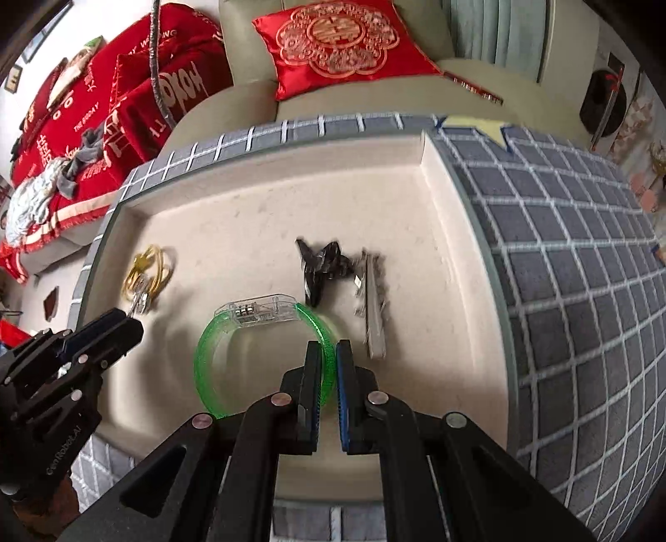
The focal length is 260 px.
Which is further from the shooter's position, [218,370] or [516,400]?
[218,370]

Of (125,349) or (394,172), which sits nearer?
(125,349)

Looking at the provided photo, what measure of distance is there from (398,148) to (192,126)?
455mm

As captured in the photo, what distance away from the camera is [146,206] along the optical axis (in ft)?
0.654

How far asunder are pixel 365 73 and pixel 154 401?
67.7cm

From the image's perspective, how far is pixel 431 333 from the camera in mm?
128

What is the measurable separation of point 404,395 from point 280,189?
166 mm

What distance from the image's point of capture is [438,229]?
6.01 inches

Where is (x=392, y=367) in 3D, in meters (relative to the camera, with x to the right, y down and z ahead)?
(0.034, 0.043, 0.124)

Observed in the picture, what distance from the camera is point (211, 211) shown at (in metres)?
0.192

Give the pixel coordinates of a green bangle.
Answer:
(212, 363)

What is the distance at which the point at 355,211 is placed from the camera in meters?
0.167

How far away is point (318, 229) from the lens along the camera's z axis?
0.543 feet

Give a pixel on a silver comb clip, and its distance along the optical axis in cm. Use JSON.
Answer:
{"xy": [373, 304], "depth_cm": 13.4}

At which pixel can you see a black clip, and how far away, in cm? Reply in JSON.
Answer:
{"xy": [319, 267], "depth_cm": 13.5}

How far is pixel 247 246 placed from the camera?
0.555ft

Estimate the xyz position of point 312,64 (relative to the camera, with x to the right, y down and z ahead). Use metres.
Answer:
(-0.032, -0.512, 0.434)

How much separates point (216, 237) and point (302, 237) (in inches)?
2.72

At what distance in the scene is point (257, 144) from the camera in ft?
0.754

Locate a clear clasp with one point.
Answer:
(258, 311)
